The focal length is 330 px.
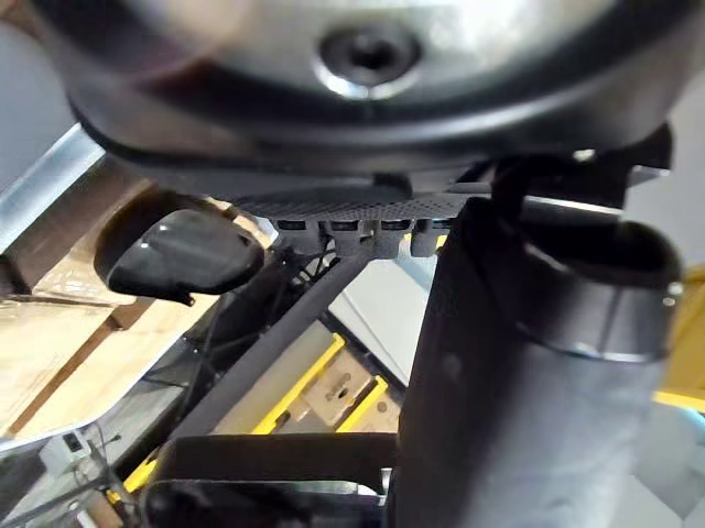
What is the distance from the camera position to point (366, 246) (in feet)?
0.39

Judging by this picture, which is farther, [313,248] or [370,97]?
[313,248]

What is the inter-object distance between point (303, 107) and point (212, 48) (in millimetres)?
12

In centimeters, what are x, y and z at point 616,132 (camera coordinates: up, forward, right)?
(2.1, 4.5, 3.4)

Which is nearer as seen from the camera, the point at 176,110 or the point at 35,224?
the point at 176,110

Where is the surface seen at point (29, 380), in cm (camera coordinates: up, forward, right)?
(-13.6, 45.6, -47.4)

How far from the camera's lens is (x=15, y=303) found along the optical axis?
359 mm

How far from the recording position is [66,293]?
1.295ft

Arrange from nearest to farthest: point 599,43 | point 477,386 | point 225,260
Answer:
point 599,43, point 477,386, point 225,260

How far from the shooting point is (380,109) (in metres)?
0.04

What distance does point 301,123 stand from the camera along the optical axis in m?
0.04

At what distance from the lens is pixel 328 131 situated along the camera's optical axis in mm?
44

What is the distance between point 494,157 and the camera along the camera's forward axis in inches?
1.94

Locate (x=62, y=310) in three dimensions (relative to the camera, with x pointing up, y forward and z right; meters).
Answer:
(-0.035, 0.411, -0.381)

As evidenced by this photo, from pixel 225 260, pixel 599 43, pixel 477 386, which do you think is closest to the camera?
pixel 599 43

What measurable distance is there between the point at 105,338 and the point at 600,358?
667 millimetres

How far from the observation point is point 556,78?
1.52 inches

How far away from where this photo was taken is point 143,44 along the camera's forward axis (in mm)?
38

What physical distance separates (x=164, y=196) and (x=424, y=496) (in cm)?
42.6

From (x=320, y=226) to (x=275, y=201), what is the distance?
38 millimetres

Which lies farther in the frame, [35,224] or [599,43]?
[35,224]

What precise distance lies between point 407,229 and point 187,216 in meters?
0.40

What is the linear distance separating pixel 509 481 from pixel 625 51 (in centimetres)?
6.2
